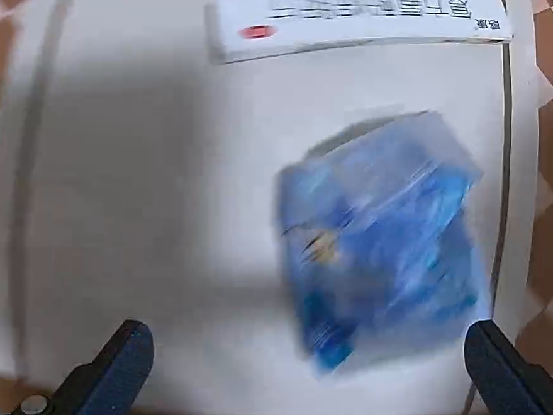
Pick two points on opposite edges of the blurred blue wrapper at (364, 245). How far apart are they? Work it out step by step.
Physical size ~ 8.0 cm
Edge pixels: (282, 269), (467, 217)
Size in pixels = sqrt((467 - 282)**2 + (269 - 217)**2) = 192 px
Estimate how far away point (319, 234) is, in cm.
15.0
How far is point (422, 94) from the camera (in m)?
0.167
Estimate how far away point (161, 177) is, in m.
0.149
